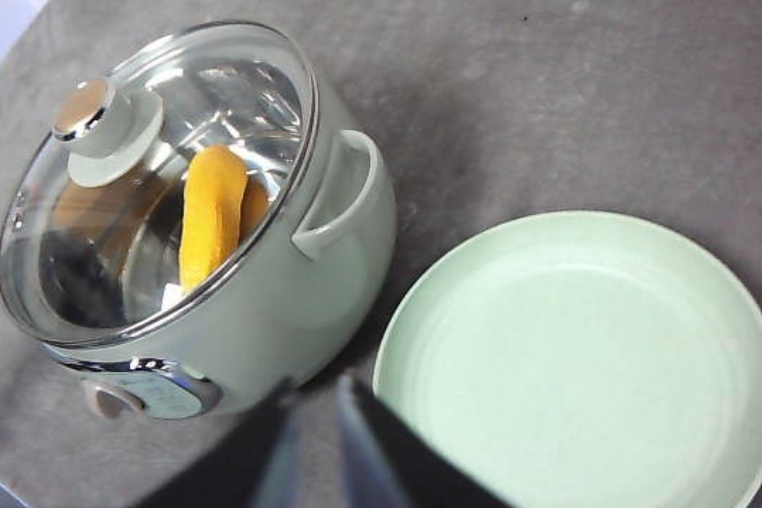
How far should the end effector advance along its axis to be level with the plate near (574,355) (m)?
~0.198 m
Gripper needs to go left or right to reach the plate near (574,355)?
Right
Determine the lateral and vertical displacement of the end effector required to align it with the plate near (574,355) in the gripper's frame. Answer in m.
Right 0.141 m, down 0.101 m
